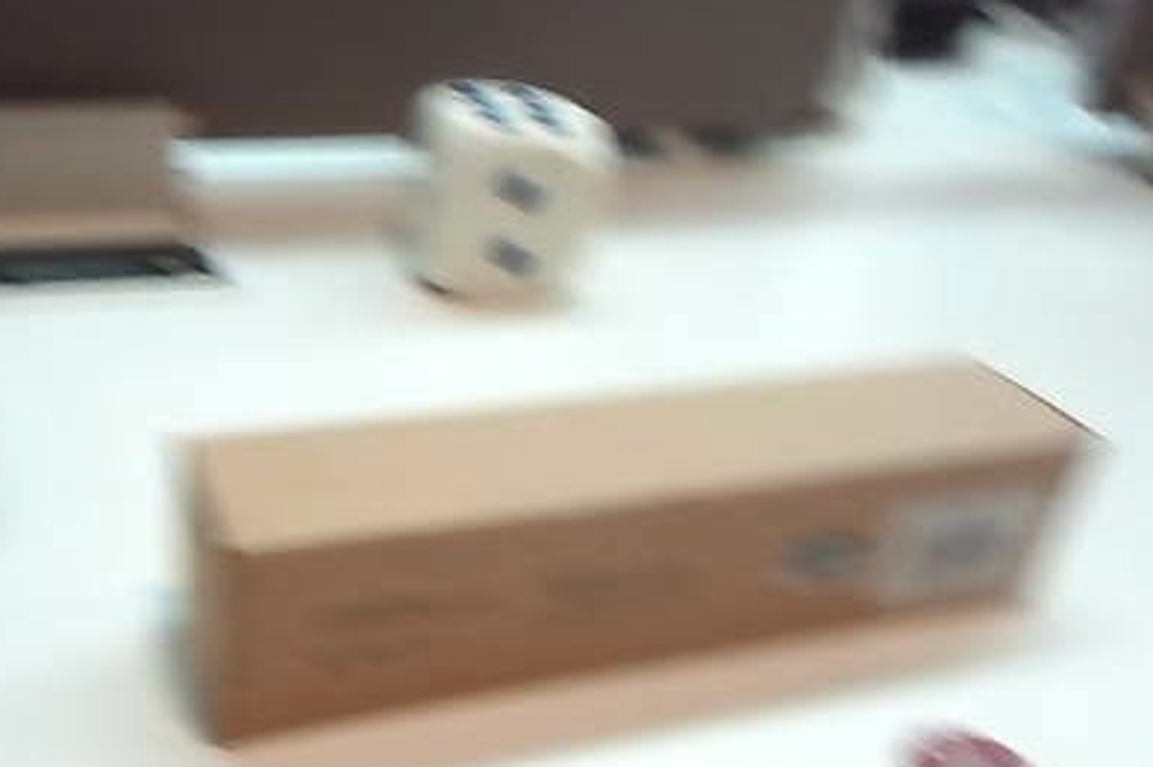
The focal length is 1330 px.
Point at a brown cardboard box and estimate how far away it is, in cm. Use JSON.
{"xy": [425, 556], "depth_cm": 36.4}
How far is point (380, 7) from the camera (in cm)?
71.8
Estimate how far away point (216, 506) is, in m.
0.358
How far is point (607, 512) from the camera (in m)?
0.378
